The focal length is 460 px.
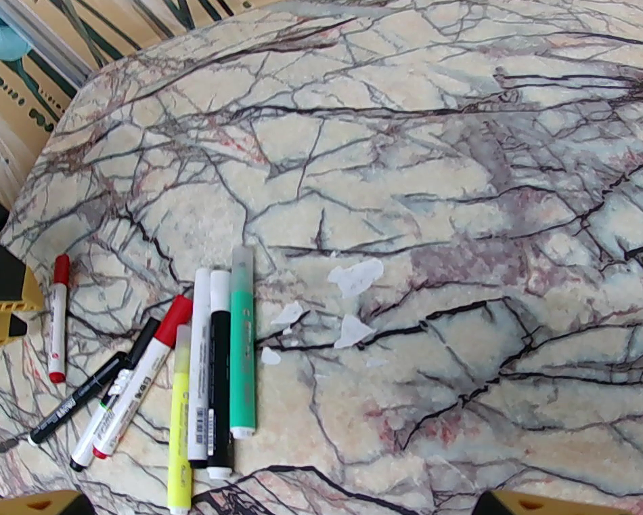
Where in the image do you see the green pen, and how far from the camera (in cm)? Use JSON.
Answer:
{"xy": [242, 349], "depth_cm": 28.0}

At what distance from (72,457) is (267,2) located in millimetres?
582

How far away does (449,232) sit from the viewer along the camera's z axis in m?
0.273

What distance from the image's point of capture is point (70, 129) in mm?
608

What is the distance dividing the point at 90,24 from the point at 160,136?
0.381 meters

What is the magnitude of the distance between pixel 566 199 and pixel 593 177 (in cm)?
2.6

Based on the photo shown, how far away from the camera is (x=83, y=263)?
421 mm

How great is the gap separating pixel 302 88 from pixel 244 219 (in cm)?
14.1

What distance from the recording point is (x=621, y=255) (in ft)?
0.716

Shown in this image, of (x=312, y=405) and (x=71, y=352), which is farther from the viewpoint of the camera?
(x=71, y=352)

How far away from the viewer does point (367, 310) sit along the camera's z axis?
0.893 feet

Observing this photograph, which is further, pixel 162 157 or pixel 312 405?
pixel 162 157

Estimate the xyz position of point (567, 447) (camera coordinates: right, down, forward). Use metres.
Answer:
(0.126, 0.094, 0.188)

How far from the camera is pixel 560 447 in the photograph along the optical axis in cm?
19.0

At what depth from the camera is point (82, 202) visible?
477mm

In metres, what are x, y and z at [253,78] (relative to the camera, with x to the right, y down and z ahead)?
(-0.068, -0.183, 0.440)

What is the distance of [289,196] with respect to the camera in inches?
13.45
